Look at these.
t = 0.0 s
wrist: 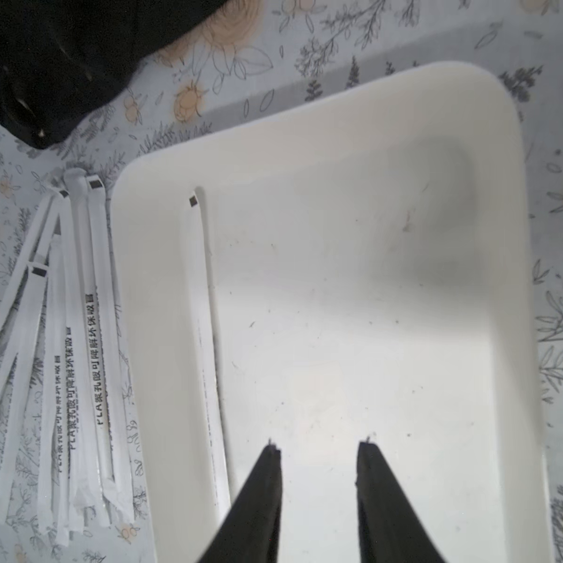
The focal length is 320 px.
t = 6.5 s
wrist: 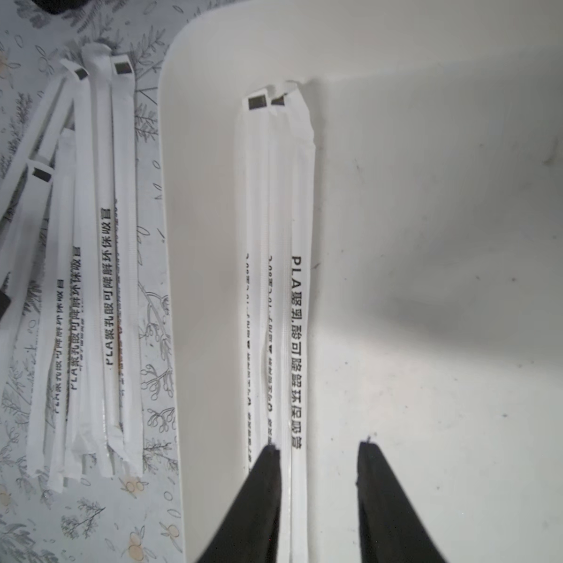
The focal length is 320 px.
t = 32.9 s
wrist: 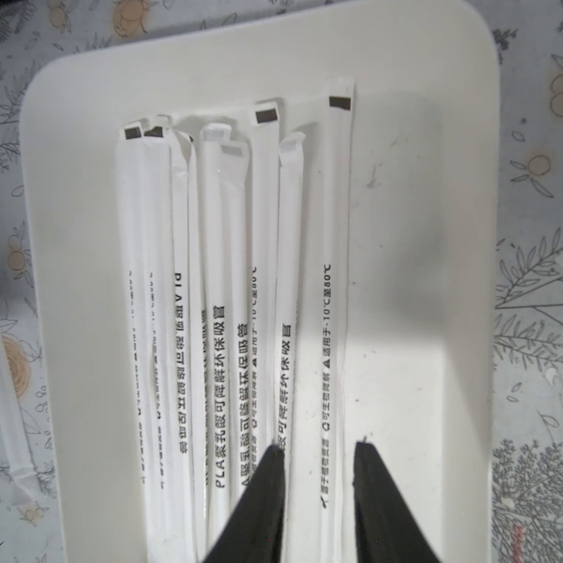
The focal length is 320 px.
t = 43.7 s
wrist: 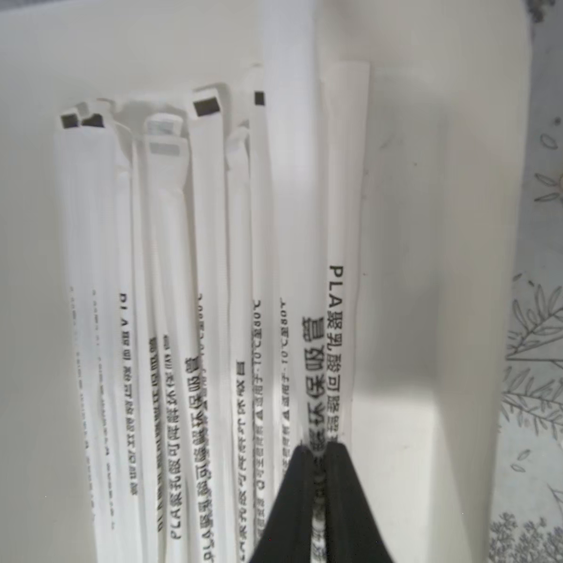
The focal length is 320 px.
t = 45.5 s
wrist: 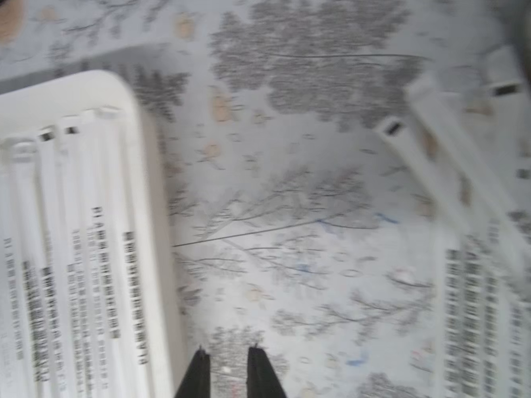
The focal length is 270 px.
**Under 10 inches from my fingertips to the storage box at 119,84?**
Yes

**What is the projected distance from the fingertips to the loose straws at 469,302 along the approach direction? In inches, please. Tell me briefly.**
About 2.2 inches along the axis.

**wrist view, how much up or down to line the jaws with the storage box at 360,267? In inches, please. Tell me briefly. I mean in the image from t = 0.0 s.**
0.9 inches up.

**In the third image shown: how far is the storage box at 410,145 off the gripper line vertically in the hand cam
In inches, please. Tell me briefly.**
Just 3.0 inches up.

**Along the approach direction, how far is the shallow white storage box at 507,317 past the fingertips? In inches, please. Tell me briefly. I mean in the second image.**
It's 1.8 inches.

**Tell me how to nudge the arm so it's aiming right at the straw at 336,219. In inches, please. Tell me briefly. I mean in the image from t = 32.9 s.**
Shift 0.3 inches to the right and 1.8 inches up.

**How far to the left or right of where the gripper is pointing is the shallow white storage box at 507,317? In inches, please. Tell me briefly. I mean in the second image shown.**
Estimate: 3.0 inches to the right.

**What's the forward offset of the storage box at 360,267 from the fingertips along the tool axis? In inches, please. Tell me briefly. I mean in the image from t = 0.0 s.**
3.3 inches more.

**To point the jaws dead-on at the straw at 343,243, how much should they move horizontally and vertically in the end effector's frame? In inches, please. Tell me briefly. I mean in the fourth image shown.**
Adjust 0.3 inches to the right and 1.9 inches up.

